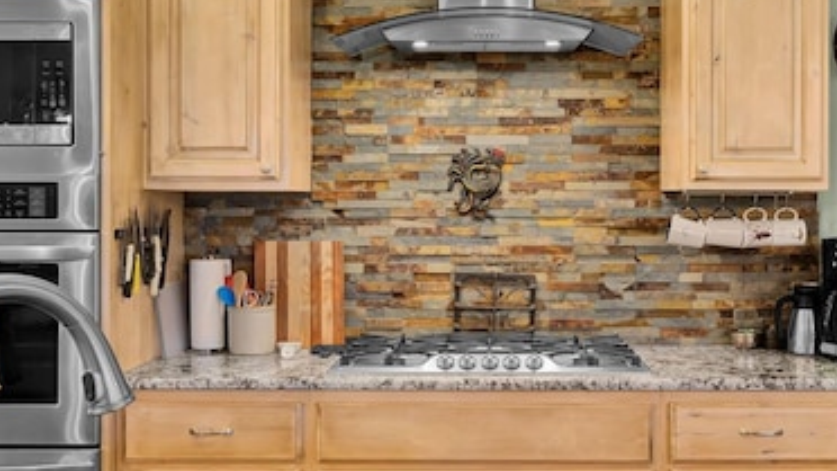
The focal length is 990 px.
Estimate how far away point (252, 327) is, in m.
3.145
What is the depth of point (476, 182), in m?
3.418
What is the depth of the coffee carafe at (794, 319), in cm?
316.0
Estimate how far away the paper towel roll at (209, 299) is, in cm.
320.5
